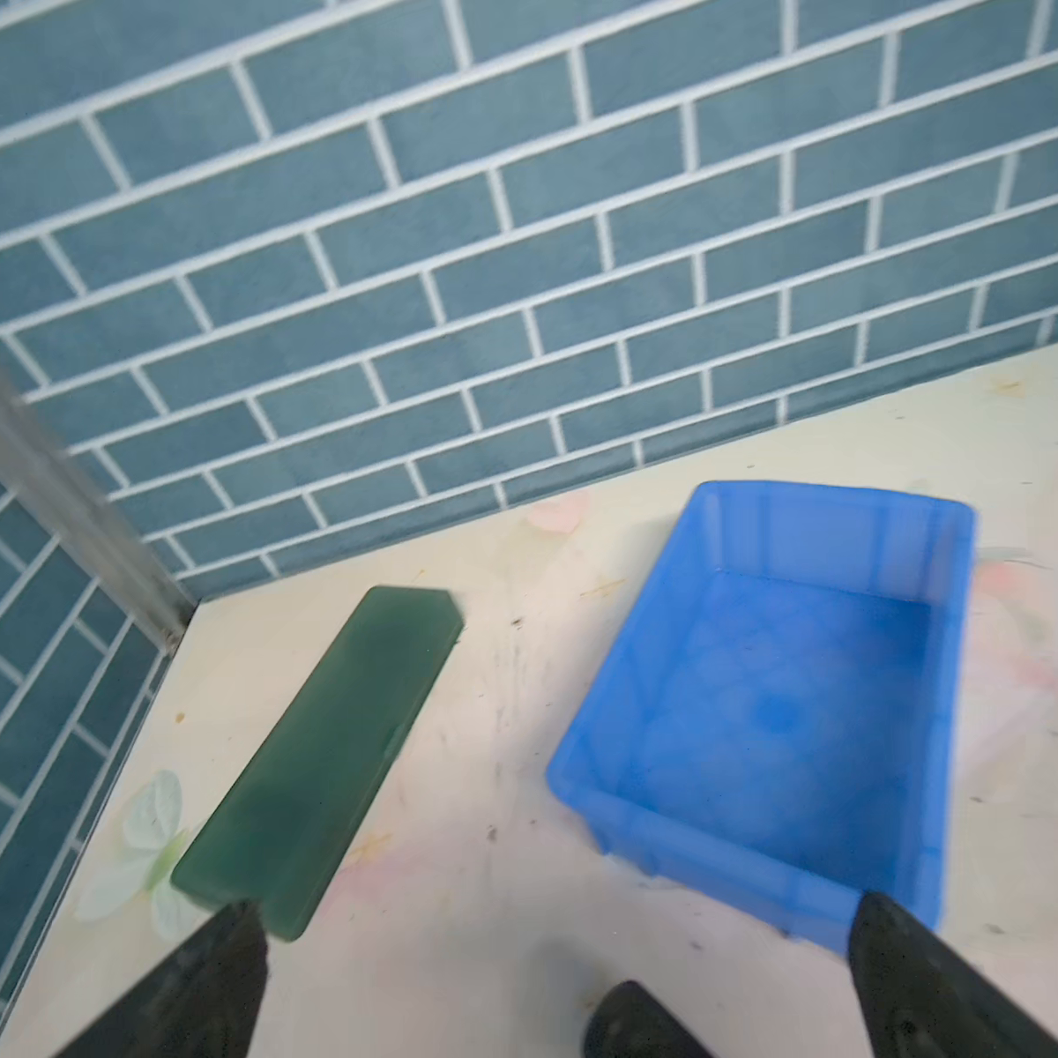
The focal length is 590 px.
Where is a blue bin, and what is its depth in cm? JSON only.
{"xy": [753, 755], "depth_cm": 27.8}
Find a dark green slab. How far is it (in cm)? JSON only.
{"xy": [277, 835], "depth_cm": 28.7}
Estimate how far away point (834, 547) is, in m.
0.322
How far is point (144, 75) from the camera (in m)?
0.309
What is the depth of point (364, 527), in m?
0.518
